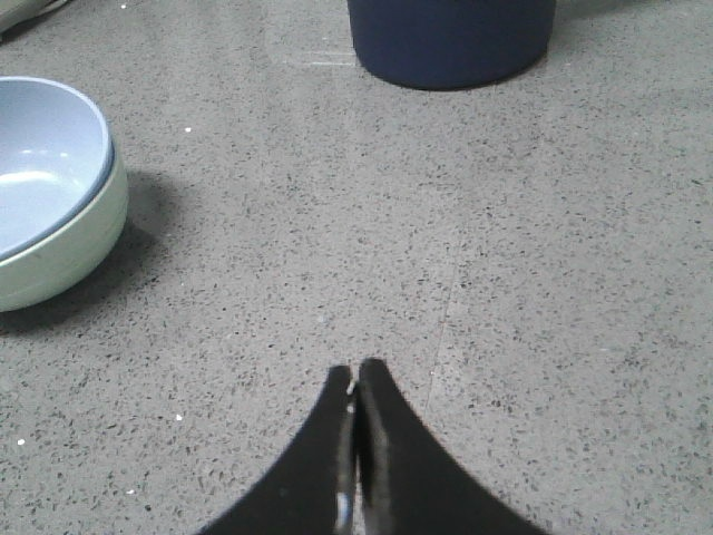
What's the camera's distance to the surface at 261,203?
34.8 centimeters.
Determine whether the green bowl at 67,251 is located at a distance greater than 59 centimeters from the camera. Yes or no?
No.
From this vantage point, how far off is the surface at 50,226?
26.0 centimeters.
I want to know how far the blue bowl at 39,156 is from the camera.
34.6 centimeters.
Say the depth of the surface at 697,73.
38.9 centimeters.
